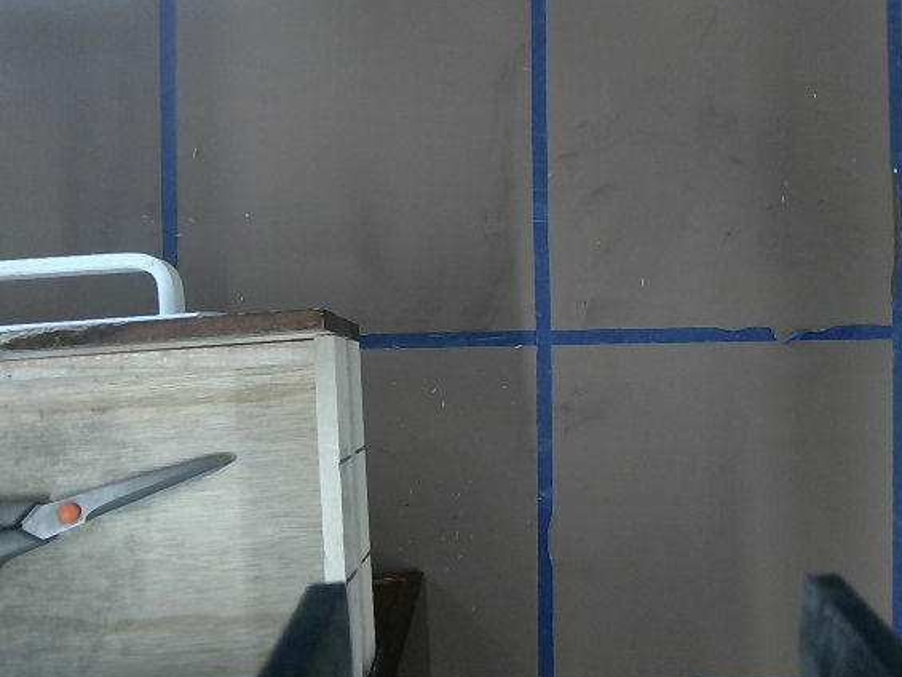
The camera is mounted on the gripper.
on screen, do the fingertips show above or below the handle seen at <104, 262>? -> Below.
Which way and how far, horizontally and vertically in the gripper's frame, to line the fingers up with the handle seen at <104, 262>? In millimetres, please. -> 255mm to the left; 68mm up.
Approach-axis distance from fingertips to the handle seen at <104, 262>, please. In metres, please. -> About 0.281m.
